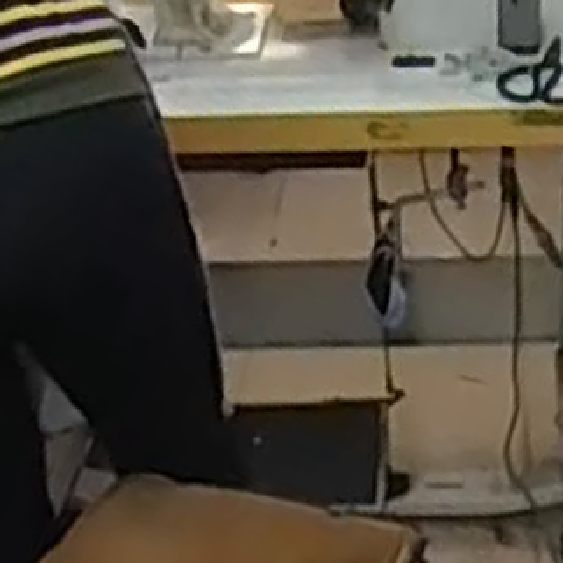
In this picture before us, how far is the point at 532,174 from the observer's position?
1814 millimetres

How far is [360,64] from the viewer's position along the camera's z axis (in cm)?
167.5

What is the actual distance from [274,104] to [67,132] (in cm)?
32.5

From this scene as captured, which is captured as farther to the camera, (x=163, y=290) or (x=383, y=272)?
(x=383, y=272)

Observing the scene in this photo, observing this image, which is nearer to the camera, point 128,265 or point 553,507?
point 128,265

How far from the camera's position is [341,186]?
2.827m

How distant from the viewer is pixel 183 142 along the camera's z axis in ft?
5.049

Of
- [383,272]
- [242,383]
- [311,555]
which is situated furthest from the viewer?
[242,383]

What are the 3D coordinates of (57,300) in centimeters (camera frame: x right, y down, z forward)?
(-22.4, 1.8, 139.4)

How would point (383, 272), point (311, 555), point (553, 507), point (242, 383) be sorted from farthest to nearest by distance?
point (242, 383) → point (553, 507) → point (383, 272) → point (311, 555)

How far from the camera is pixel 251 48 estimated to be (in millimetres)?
1708

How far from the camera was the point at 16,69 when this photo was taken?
49.40 inches

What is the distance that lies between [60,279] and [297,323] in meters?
0.873

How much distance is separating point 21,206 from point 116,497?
1.104 ft

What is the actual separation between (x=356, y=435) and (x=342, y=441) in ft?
0.074

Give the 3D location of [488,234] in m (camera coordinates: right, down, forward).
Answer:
(0.292, -0.066, 1.894)

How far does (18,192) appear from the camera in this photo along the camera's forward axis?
4.377ft

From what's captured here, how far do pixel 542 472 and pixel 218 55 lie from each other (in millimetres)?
786

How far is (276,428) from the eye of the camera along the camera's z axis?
2.094 metres

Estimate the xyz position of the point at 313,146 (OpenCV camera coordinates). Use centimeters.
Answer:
(3.7, -15.7, 157.0)

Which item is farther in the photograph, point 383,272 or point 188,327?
point 383,272

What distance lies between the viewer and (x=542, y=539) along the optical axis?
6.249ft

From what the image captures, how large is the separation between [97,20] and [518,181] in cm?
73.1
